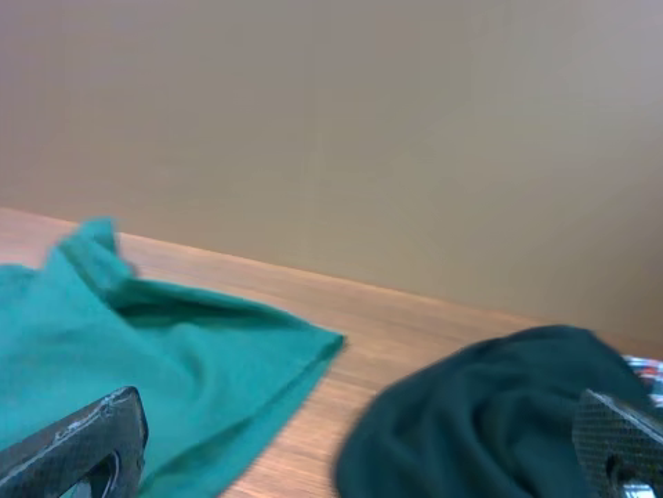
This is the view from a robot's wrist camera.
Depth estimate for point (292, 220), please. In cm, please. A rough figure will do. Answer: 66 centimeters
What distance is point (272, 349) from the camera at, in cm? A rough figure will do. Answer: 47 centimeters
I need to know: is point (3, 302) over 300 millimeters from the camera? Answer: yes
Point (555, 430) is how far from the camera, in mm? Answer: 266 millimeters
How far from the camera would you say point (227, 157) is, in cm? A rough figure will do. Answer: 65 centimeters
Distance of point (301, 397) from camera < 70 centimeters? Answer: yes
